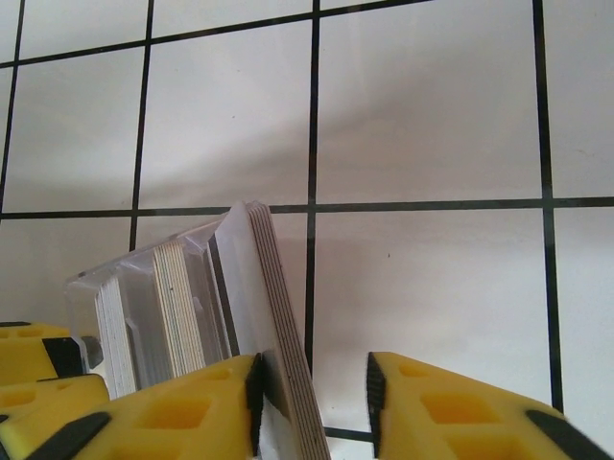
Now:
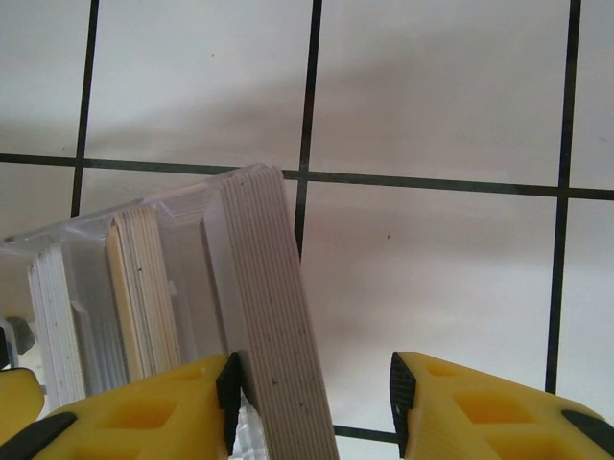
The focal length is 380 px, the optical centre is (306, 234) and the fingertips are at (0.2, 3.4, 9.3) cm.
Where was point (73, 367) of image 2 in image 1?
[127, 372]
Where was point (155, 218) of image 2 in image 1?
[182, 248]
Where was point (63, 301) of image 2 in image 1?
[120, 319]
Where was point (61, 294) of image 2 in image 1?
[118, 314]
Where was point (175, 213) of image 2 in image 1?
[200, 244]
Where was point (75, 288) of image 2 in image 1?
[128, 309]
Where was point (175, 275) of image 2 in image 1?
[200, 294]
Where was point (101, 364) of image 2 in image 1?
[149, 369]
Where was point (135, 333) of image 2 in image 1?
[170, 340]
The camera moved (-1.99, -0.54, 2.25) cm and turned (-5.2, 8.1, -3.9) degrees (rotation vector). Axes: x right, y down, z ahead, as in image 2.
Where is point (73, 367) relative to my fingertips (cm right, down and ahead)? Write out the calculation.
Same point in image 1: (127, 372)
Lens distortion: small
With the camera's turn undone = (127, 372) rotated by (5.2, -8.1, 3.9) degrees = (54, 329)
Disparity in y = 329 − 367 = -38 px
Pixels from centre = 329 − 234 = 95 px
Depth = (focal length × move down − pixels from centre × move ahead) / disparity = (380 × (-0.54) − 95 × 2.25) / (-38) = (-205.2 − 213.75) / (-38) = -418.95 / (-38) = 11.0 cm
Right of the camera = (x − centre x) × depth / focal length = (73 − 306) × 11.0 / 380 = -6.7 cm
Down from the camera = (y − centre y) × depth / focal length = (367 − 234) × 11.0 / 380 = 3.9 cm
Offset = (right, down, depth) − fingertips = (-6.7, 3.9, 11.0) − (0.2, 3.4, 9.3) = (-6.9, 0.5, 1.7) cm
Between the fingers? no
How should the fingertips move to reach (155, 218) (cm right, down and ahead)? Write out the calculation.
Same point in image 1: (182, 248)
Lens distortion: small
With the camera's turn undone = (182, 248) rotated by (5.2, -8.1, 3.9) degrees = (119, 202)
Disparity in x = 119 − 155 = -36 px
Pixels from centre = 119 − 306 = -187 px
Depth = (focal length × move right − pixels from centre × move ahead) / disparity = (380 × (-1.99) − (-187) × 2.25) / (-36) = (-756.2 − (-420.75)) / (-36) = -335.45 / (-36) = 9.3 cm
Right of the camera = (x − centre x) × depth / focal length = (155 − 306) × 9.3 / 380 = -3.7 cm
Down from the camera = (y − centre y) × depth / focal length = (218 − 234) × 9.3 / 380 = -0.4 cm
Offset = (right, down, depth) − fingertips = (-3.7, -0.4, 9.3) − (0.2, 3.4, 9.3) = (-3.9, -3.8, 0.0) cm
Between the fingers? no
